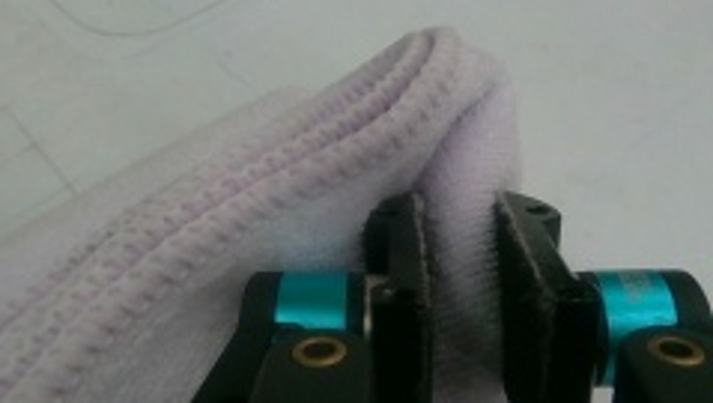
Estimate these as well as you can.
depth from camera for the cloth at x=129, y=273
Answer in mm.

about 95 mm

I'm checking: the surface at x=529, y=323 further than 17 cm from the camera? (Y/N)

N

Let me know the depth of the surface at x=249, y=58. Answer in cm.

about 21.1 cm

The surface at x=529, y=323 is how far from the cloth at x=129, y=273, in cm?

about 5.6 cm

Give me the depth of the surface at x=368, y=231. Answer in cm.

about 9.8 cm

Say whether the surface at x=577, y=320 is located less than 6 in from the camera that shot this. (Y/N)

Y

